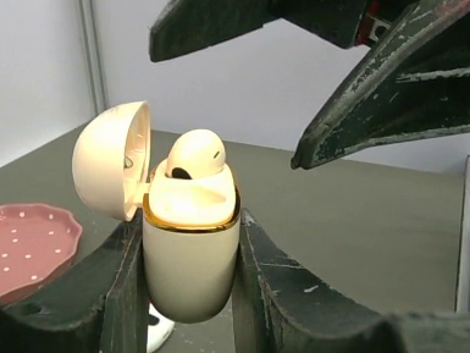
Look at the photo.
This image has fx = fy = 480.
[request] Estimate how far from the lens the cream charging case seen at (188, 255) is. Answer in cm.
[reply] Looks like 10.0 cm.
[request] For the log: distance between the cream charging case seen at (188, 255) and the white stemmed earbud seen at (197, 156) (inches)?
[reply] The distance is about 1.3 in.
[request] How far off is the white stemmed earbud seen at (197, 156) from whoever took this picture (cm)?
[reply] I'd say 12.4 cm.
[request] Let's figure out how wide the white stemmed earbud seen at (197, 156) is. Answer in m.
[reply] 0.015 m, roughly.
